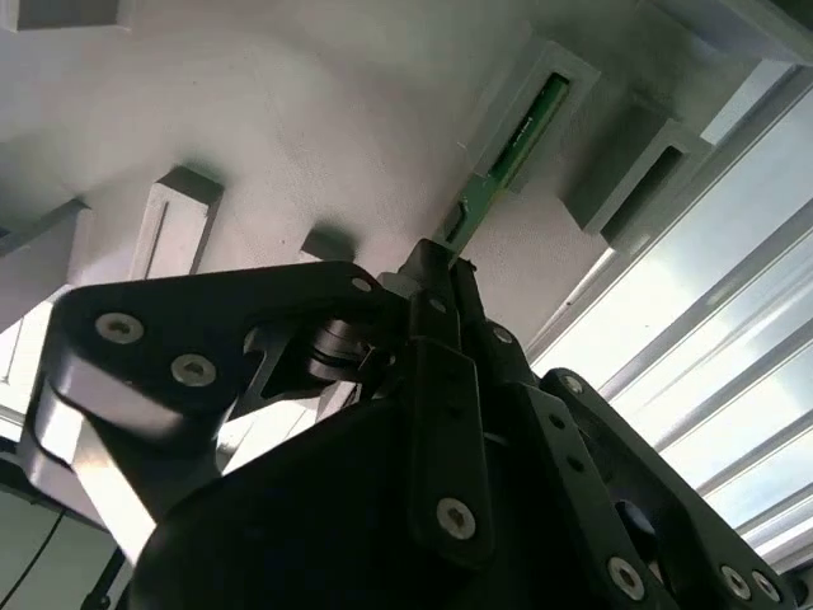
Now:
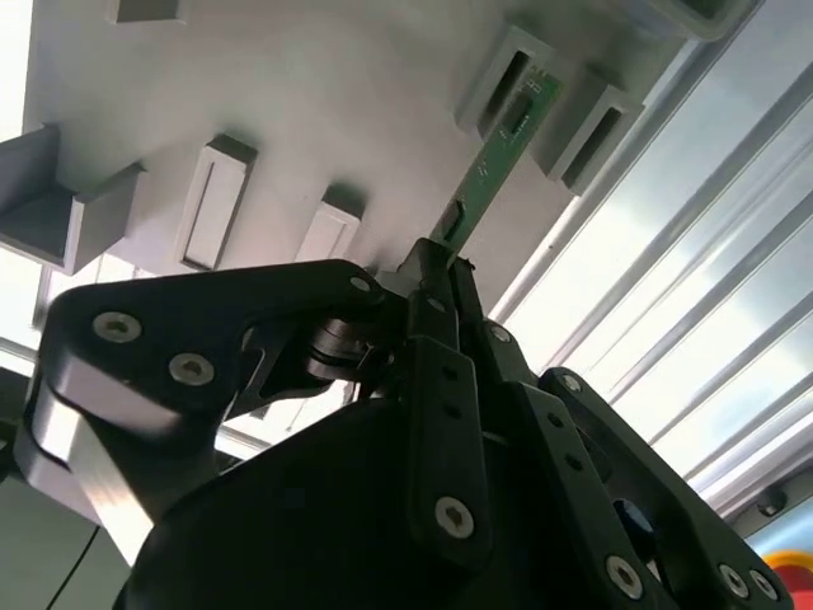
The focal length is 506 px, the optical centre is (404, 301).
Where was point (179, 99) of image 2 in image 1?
[127, 123]
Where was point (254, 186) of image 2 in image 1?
[221, 227]
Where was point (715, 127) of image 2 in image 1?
[784, 177]
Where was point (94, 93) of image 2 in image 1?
[20, 111]
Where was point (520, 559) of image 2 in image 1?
on the gripper
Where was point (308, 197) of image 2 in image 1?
[286, 242]
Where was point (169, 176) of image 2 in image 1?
[117, 212]
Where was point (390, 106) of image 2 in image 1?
[388, 139]
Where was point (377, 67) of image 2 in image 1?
[373, 93]
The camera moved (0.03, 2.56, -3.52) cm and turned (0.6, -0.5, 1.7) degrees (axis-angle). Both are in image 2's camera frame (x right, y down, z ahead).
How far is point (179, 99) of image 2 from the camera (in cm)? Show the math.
Same point in image 1: (127, 123)
Lens distortion: small
With the camera's turn undone = (127, 123) rotated by (-0.6, 0.5, -1.7) degrees = (129, 138)
Disparity in x = 129 - 179 = -50 px
Pixels from centre = 129 - 404 = -275 px
Depth = (focal length * move right - pixels from centre * move ahead) / disparity = (506 * 0.03 - (-275) * (-3.52)) / (-50) = (15.18 - 968) / (-50) = -952.82 / (-50) = 19.1 cm
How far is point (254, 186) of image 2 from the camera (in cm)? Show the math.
Same point in image 1: (221, 227)
Lens distortion: small
With the camera's turn undone = (221, 227) rotated by (-0.6, 0.5, -1.7) degrees = (224, 238)
Disparity in y = 238 - 186 = 52 px
Pixels from centre = 238 - 301 = -63 px
Depth = (focal length * move down - pixels from centre * move ahead) / disparity = (506 * 2.56 - (-63) * (-3.52)) / 52 = (1295.36 - 221.76) / 52 = 1073.6 / 52 = 20.6 cm
